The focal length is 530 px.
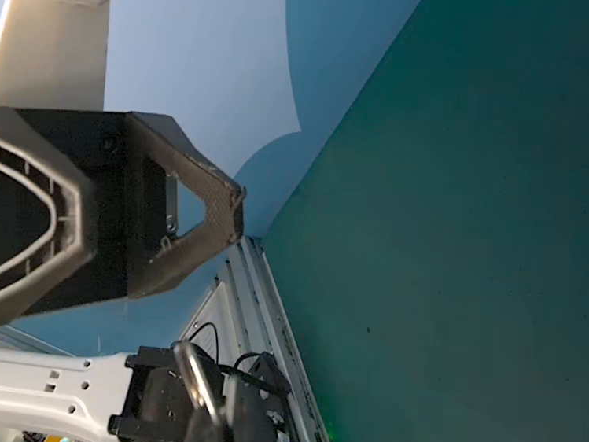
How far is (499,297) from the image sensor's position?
1.294 feet

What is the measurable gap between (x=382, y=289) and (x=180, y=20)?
1.259 ft

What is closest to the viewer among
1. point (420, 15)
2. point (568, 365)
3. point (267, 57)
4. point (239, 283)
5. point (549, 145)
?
point (568, 365)

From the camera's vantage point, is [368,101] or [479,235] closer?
[479,235]

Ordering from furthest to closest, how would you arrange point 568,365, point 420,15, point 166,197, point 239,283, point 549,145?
point 239,283
point 420,15
point 549,145
point 568,365
point 166,197

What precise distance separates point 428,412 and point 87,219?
33.4cm

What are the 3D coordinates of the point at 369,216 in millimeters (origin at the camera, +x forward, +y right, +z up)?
(552, 71, 9)

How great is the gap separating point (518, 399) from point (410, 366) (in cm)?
9.0

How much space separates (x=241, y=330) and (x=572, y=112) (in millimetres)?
422

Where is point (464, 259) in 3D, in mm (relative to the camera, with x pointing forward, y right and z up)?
(433, 125, -22)

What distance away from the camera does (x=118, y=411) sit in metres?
0.41

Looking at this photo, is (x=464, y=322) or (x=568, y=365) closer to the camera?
(x=568, y=365)

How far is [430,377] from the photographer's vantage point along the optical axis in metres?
0.42

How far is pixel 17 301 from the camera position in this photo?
145 millimetres

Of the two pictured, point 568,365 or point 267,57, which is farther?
point 267,57

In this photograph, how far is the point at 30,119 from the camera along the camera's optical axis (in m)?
0.17

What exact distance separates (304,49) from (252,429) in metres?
0.64

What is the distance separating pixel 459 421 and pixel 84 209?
0.32 m

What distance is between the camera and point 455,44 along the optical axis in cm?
54.9

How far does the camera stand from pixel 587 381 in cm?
32.9

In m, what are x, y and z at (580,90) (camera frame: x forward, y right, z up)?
(0.403, 0.203, 0.092)

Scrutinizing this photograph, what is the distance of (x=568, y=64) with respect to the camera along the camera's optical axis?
42.1 cm

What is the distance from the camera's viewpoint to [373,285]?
19.93 inches
